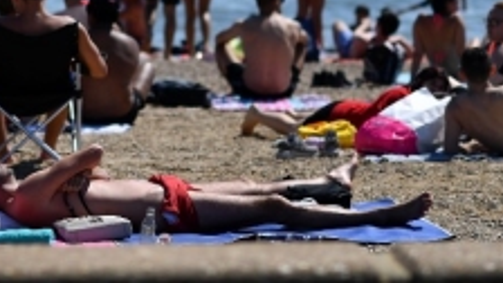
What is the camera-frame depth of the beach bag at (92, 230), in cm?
1153.1
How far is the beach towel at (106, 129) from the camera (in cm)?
1879.7
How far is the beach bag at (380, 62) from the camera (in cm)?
2440.6
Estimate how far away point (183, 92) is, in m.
21.45
